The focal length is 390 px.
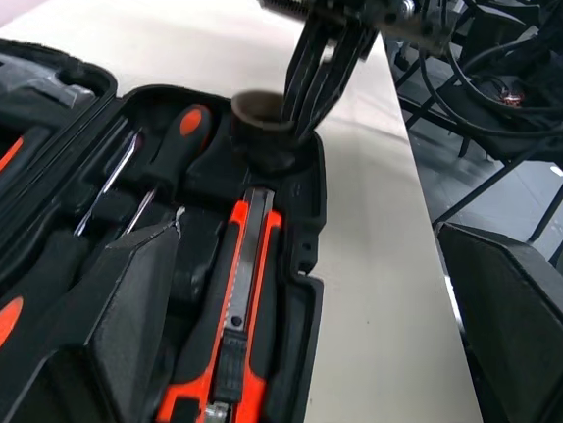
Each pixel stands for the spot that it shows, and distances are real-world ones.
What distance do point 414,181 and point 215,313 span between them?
0.20 meters

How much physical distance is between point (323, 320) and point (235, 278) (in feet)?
0.16

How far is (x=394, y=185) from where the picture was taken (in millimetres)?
295

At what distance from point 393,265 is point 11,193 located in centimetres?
20.6

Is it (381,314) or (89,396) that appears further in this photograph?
(381,314)

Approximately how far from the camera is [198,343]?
0.527 ft

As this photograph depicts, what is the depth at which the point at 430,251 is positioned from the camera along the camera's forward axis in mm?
252

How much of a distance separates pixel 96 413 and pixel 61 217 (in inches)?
5.83

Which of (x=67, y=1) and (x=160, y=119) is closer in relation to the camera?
(x=160, y=119)

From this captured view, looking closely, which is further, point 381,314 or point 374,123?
point 374,123

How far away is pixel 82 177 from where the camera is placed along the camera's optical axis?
0.20 meters

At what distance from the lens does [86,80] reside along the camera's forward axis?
254mm

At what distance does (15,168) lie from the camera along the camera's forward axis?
0.19 metres

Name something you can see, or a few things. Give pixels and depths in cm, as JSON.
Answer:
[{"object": "orange-and-black utility knife", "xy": [240, 323], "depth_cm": 17.1}]

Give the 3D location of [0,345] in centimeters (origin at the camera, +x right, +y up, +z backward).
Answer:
(-10.0, -4.8, -13.5)

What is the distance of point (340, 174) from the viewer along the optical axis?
0.934 feet

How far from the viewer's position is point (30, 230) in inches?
6.77

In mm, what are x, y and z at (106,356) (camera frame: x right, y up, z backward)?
(-28, -23, -60)
